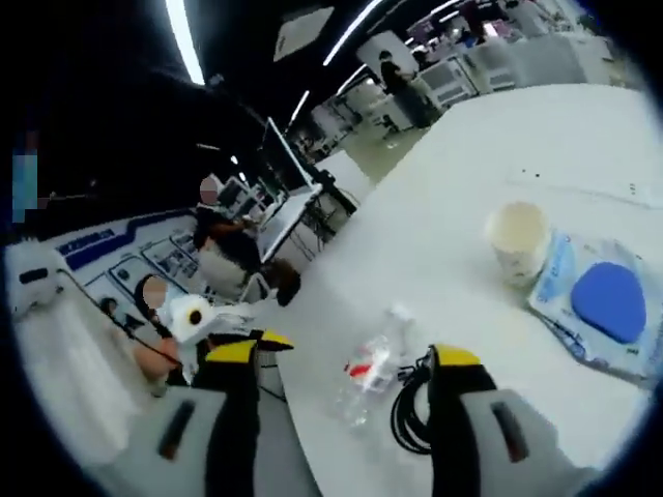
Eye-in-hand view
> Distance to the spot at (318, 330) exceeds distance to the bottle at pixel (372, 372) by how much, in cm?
20.7
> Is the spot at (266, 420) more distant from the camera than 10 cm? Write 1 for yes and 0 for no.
1
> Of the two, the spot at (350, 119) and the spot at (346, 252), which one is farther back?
spot at (350, 119)
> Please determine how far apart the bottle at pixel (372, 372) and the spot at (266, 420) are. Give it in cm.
27.0
